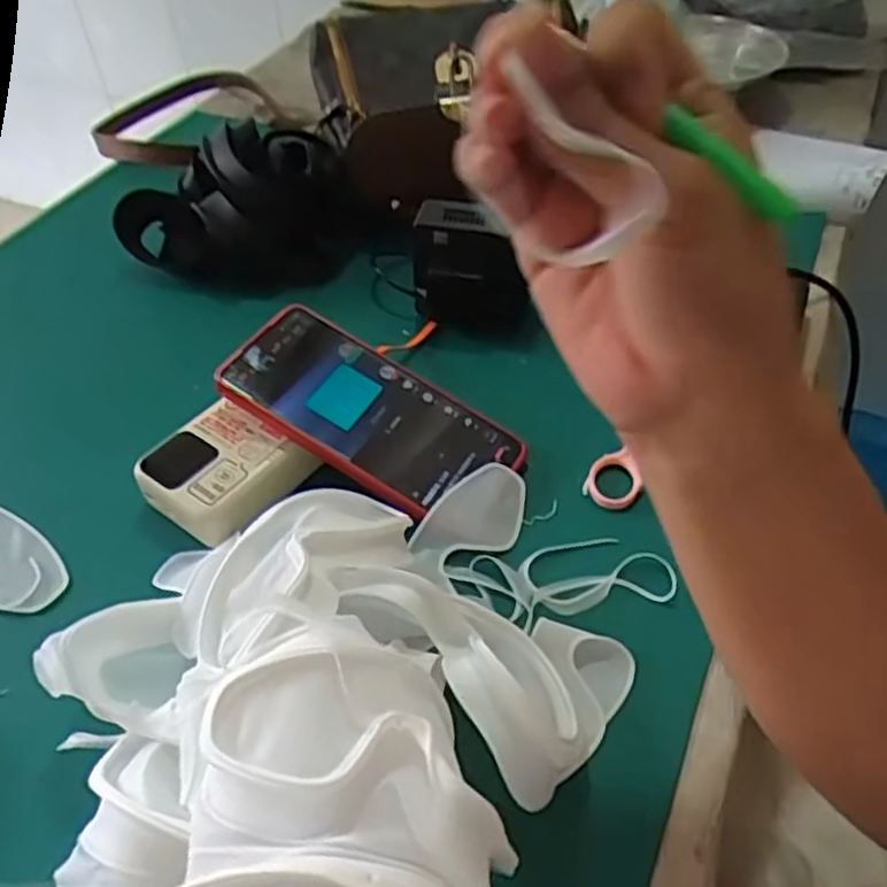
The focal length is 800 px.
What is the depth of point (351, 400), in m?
0.435
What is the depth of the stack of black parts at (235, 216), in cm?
58.6
